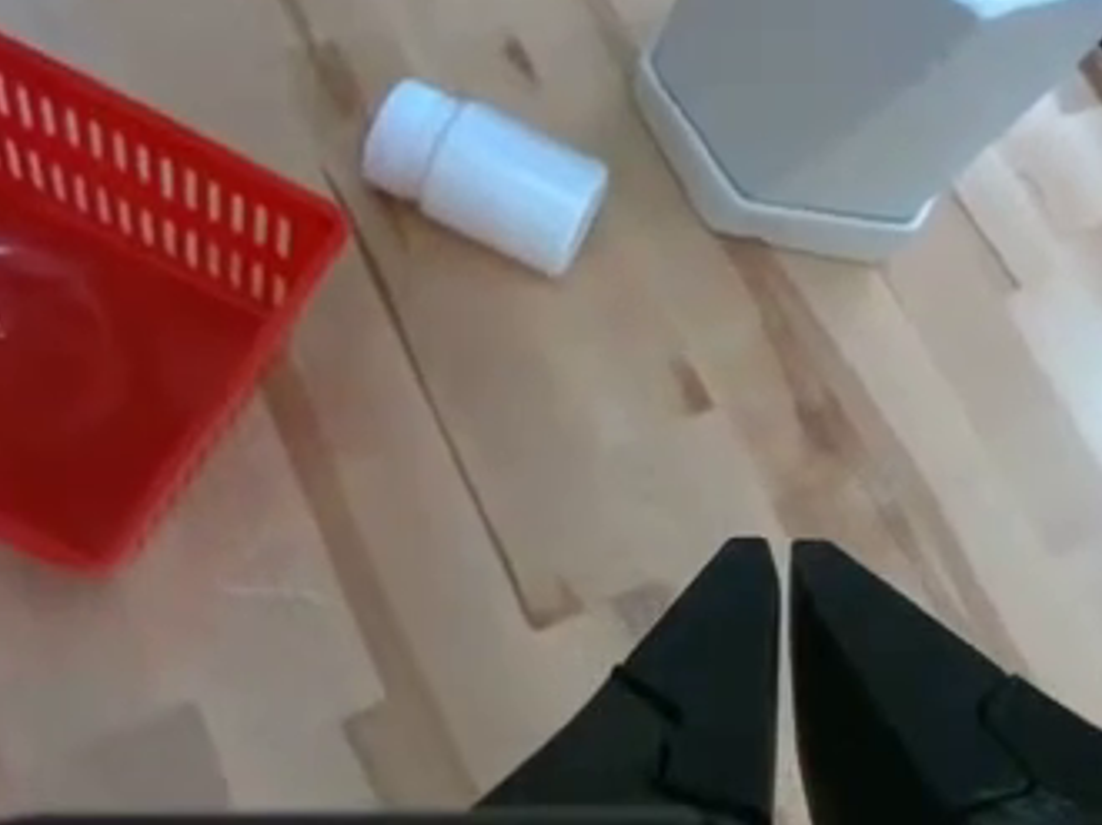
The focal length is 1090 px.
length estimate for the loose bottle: 7.4 centimetres.
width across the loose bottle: 4.0 centimetres.
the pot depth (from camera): 29.2 centimetres.
